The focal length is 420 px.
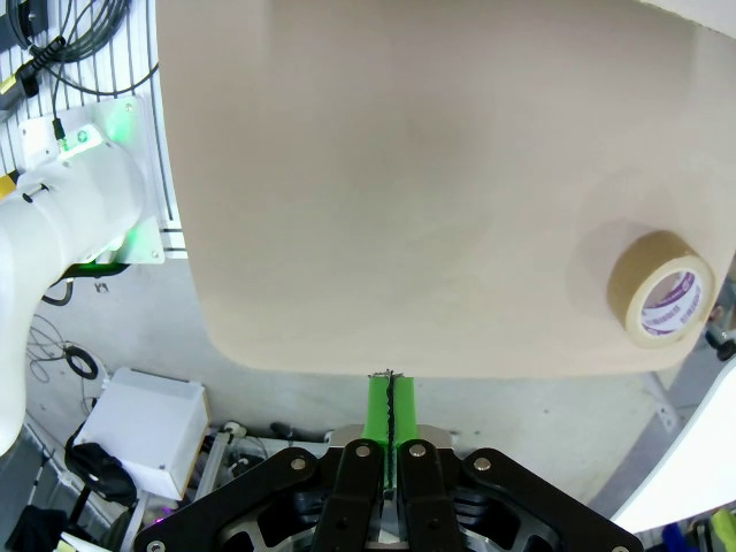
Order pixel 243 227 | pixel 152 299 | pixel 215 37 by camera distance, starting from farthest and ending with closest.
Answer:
pixel 152 299, pixel 243 227, pixel 215 37

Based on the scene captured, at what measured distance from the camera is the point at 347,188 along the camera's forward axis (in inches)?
13.55

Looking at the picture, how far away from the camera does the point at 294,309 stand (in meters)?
0.413

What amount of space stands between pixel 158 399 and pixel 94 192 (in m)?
1.503

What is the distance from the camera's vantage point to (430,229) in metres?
0.361

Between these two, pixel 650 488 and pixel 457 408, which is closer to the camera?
pixel 650 488

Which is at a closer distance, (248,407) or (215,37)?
(215,37)

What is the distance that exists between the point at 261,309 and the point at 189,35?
27.1cm

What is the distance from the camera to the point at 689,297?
333 mm

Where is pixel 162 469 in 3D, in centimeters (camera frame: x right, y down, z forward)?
(-79.4, 70.3, 136.8)

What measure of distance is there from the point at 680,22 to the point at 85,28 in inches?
25.95

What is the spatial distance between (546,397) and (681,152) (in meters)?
1.622

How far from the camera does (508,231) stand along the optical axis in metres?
0.357

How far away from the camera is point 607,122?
295mm

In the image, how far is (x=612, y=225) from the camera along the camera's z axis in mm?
346

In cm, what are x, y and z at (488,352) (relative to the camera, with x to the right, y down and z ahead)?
(12.8, 7.0, 43.3)

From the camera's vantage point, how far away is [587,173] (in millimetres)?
322

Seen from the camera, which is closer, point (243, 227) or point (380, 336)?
point (243, 227)

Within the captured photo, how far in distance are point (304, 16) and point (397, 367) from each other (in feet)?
1.160

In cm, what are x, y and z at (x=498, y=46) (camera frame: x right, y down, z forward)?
(9.9, -18.4, 27.3)

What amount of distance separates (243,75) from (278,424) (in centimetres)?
181.9

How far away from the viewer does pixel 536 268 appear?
14.80 inches

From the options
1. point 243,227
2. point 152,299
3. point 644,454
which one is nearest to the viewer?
point 243,227
